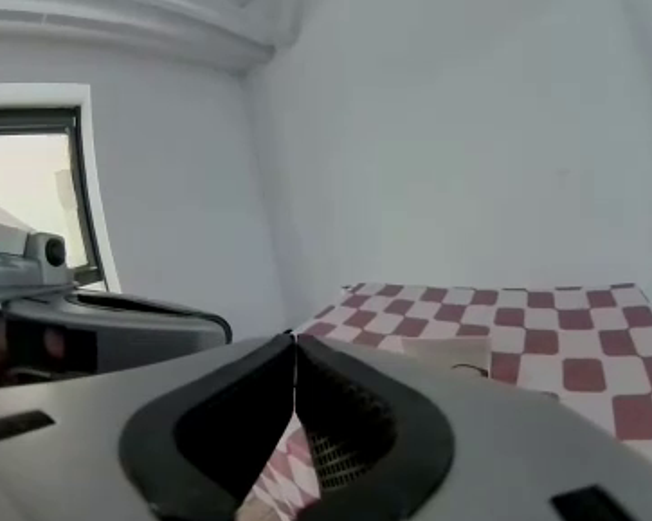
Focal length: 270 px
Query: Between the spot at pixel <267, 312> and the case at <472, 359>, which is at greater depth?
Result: spot at pixel <267, 312>
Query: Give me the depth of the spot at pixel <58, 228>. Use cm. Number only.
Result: 103.6
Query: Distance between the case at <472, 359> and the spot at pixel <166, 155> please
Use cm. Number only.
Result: 153.5
